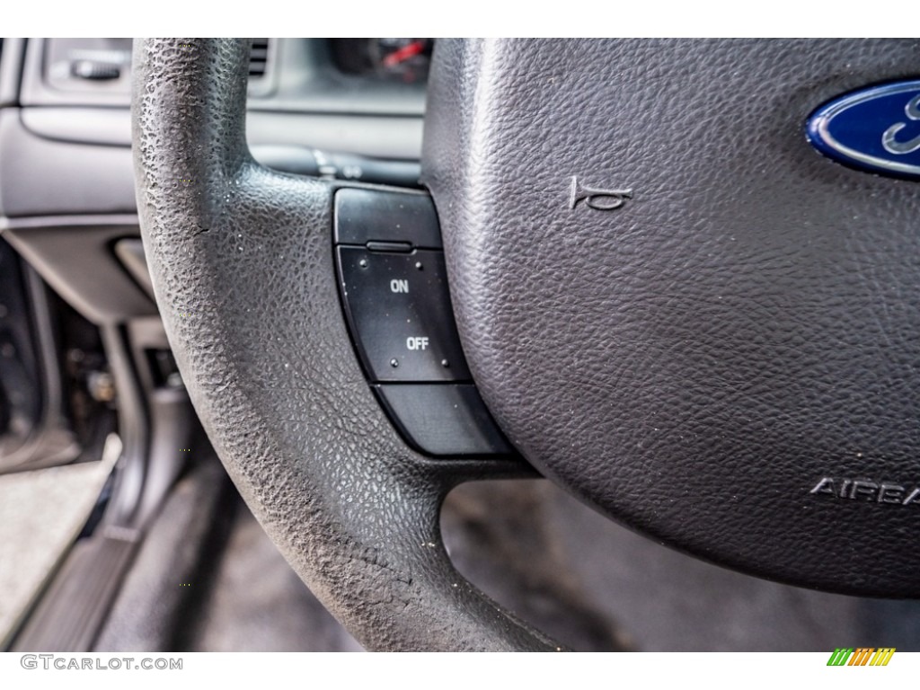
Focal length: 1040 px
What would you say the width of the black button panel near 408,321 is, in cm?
It measures about 3.0 centimetres.
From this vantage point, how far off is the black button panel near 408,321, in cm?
30.6 centimetres or so.
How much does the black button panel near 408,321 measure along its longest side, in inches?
Around 3.3 inches, longest side.
